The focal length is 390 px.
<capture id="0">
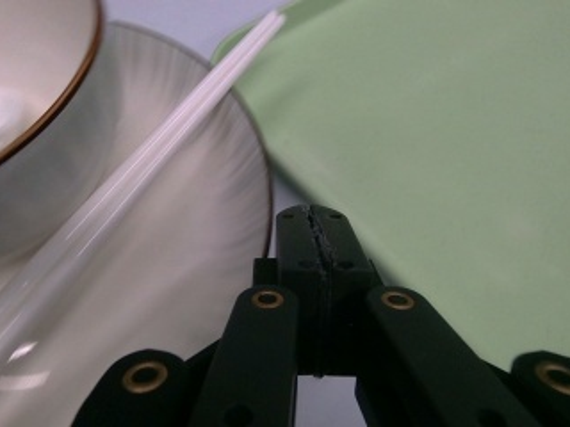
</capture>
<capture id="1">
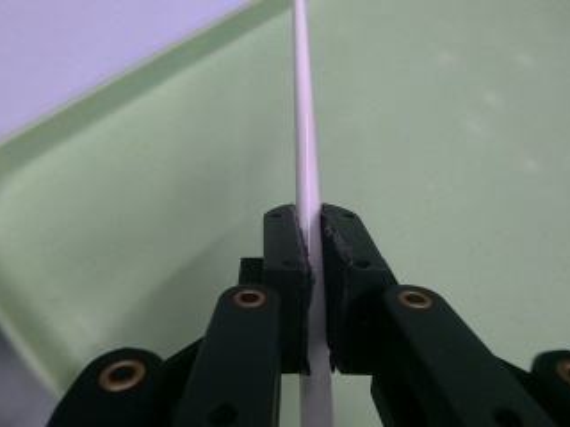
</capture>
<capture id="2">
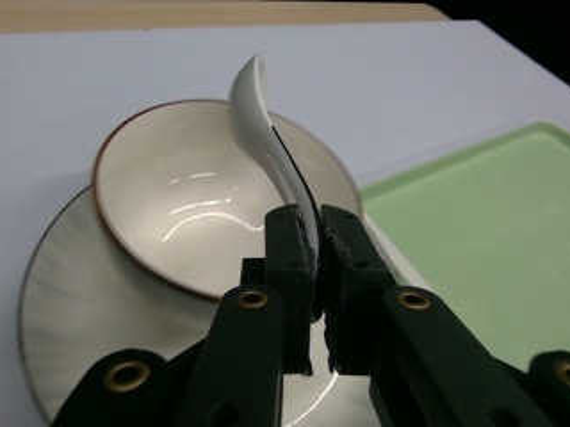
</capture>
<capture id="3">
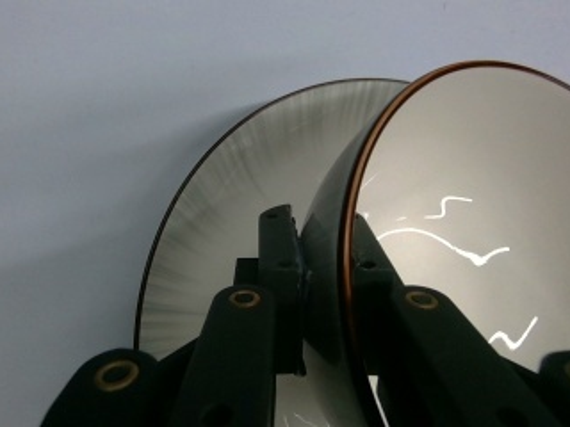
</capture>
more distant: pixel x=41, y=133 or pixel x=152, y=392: pixel x=41, y=133
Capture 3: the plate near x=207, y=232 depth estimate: 12 cm
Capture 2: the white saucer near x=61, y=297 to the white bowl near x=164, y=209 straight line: 6 cm
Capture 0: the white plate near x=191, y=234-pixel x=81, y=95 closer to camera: pixel x=81, y=95
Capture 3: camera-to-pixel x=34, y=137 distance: 14 cm
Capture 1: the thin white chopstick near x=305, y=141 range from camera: 12 cm
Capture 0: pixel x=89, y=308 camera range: 13 cm
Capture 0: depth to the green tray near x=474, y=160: 17 cm
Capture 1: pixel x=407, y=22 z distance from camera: 23 cm
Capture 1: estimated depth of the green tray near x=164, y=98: 17 cm
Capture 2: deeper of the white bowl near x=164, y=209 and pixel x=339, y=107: pixel x=339, y=107
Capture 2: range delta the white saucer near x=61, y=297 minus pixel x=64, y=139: -8 cm
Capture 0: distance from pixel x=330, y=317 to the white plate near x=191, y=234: 8 cm
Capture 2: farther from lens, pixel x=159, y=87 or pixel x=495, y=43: pixel x=495, y=43
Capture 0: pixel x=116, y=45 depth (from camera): 16 cm
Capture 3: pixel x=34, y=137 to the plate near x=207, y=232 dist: 7 cm
